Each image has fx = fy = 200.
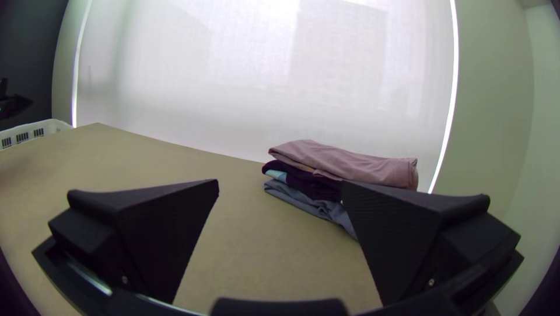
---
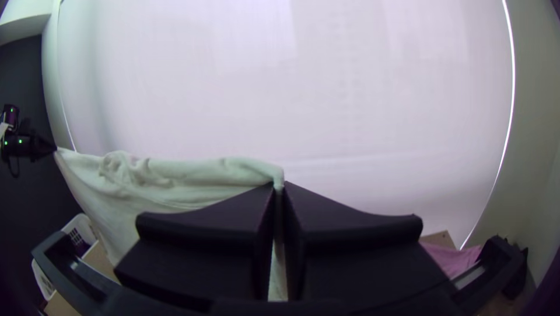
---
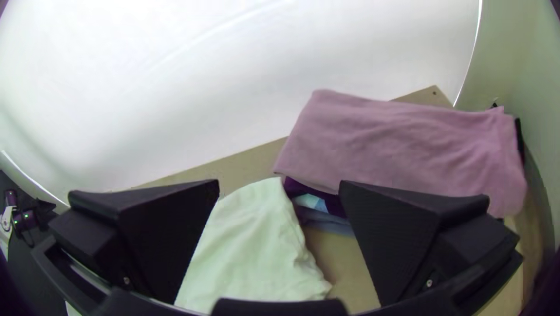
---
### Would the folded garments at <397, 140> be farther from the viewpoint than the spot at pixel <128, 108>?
No

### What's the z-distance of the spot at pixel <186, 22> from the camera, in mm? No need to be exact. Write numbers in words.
Two hundred thirty-two millimetres

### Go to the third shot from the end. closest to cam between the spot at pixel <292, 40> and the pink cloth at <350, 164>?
The pink cloth at <350, 164>

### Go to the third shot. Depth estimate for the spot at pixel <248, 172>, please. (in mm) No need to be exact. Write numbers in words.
Three hundred forty-seven millimetres

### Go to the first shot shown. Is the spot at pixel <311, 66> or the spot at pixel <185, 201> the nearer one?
The spot at pixel <185, 201>

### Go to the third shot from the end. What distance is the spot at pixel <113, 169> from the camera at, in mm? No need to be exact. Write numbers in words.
Three hundred forty-six millimetres

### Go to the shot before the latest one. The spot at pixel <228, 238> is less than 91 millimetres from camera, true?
Yes

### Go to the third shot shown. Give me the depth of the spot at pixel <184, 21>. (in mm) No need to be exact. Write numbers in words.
Two hundred thirty millimetres

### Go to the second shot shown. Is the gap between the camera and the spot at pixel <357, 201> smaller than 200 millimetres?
No

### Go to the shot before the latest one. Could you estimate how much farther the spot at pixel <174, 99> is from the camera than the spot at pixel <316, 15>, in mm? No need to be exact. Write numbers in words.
One hundred ten millimetres

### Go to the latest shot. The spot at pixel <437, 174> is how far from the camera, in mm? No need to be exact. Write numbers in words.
One hundred fifty-one millimetres

